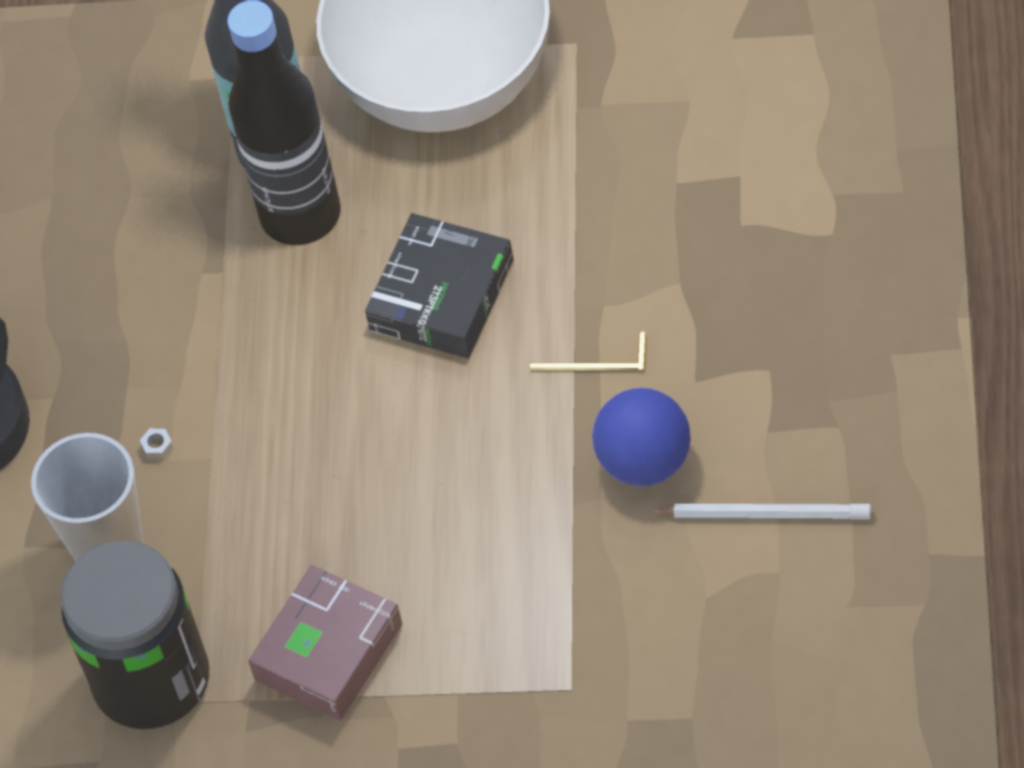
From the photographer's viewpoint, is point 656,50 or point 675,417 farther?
point 656,50

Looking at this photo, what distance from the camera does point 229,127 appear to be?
2.897 m

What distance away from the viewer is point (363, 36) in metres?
2.951

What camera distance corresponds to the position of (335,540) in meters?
2.756

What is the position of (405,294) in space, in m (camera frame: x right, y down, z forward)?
(-0.075, -0.063, 2.823)

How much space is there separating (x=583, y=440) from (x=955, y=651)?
30.3 cm

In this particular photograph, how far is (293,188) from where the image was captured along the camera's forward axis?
2.827 meters

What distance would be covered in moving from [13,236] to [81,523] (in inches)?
12.79

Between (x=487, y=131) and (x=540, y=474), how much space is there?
29.3 centimetres

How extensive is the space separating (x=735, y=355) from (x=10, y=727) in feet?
1.840

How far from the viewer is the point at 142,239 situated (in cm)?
290.5

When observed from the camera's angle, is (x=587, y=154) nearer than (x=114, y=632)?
No

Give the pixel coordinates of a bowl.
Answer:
(432, 56)

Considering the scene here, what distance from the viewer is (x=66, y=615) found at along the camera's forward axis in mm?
2602

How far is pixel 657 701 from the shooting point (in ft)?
8.754

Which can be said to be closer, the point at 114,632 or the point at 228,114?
the point at 114,632

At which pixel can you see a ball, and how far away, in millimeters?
(641,437), 2703 millimeters

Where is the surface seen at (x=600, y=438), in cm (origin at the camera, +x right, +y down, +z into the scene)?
(6.0, 3.7, 271.9)

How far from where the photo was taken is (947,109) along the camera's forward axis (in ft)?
9.496
